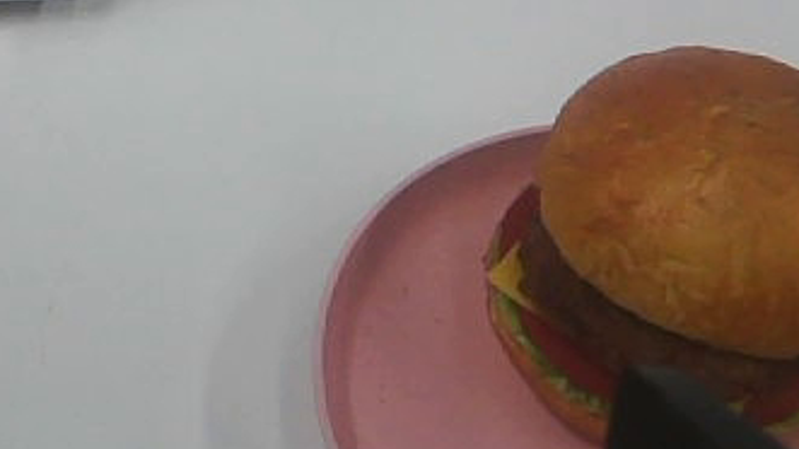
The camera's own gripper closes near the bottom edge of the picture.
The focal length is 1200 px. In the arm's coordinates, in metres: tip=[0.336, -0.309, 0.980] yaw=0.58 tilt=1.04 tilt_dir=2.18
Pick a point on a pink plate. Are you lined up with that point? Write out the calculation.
Pink plate: pixel (435, 438)
Going straight down, the gripper lands: below the picture
Error right in the picture ≈ 0.053 m
Error up in the picture ≈ 0.106 m
Picture right, in the arm's axes = (cos(yaw), sin(yaw)) = (cos(0.58), sin(0.58)) = (0.836, 0.548)
Picture up, in the arm's axes = (-sin(yaw), cos(yaw)) = (-0.548, 0.836)
Move = error right · picture right + error up · picture up = 0.053 · (0.836, 0.548) + 0.106 · (-0.548, 0.836) = (-0.014, 0.118) m
Target = tip + move = (0.336, -0.309) + (-0.014, 0.118) = (0.322, -0.191) m
Distance to move = √((-0.014)² + 0.118²) = 0.119 m
Lined up (within 0.02 m)? 0.119 ≥ 0.02, so no
